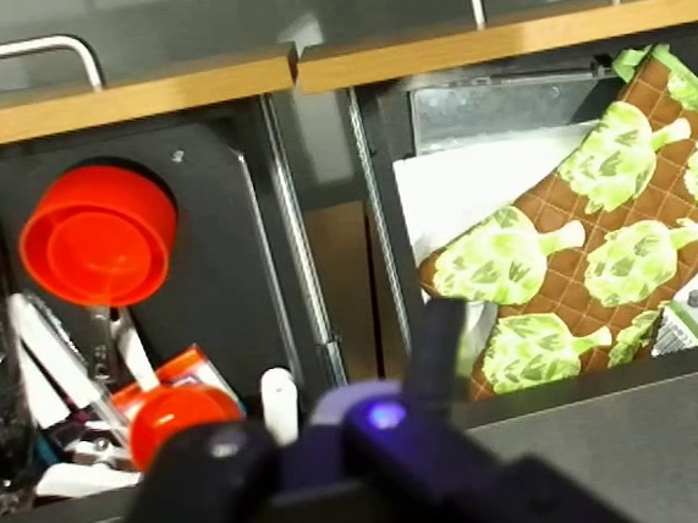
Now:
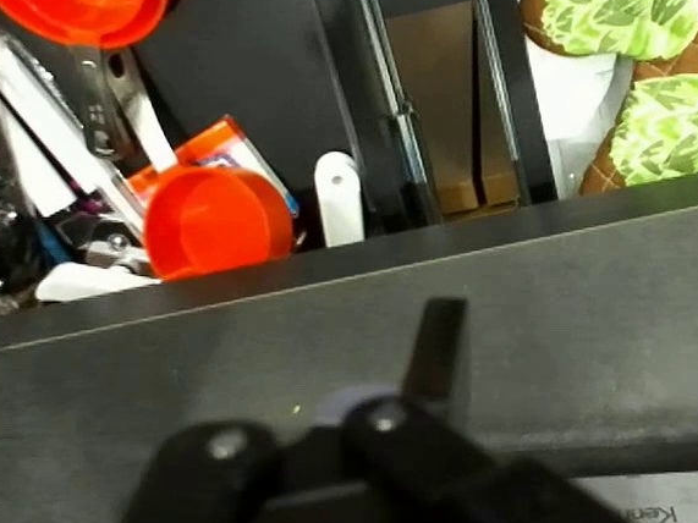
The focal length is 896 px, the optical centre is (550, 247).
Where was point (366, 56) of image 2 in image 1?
[306, 302]
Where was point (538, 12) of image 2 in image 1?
[431, 276]
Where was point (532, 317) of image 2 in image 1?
hidden
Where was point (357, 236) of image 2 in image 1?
[292, 433]
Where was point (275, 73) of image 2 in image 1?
[233, 313]
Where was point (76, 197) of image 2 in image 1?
[70, 411]
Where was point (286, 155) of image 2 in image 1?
[238, 372]
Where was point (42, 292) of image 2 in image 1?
[40, 489]
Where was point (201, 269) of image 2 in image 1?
hidden
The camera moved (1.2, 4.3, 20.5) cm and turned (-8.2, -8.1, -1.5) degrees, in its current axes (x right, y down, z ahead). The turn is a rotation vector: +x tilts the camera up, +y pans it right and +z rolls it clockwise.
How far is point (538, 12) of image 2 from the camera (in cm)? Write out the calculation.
Match in image 1: (431, 276)
Lens distortion: small
With the camera's turn undone = (431, 276) rotated by (8.2, 8.1, 1.5) degrees = (559, 146)
Shift in y = 146 − 12 = 134 px
Pixels from centre = 146 − 247 = -101 px
Depth = (focal length × move down − pixels from centre × move ahead) ÷ shift = (896 × 4.3 − (-101) × 20.5) ÷ 134 = (3852.8 − (-2070.5)) ÷ 134 = 5923.3 ÷ 134 = 44.2 cm
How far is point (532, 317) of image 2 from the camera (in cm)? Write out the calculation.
Match in image 1: hidden, so can't triangulate
Depth ≈ 43.1 cm
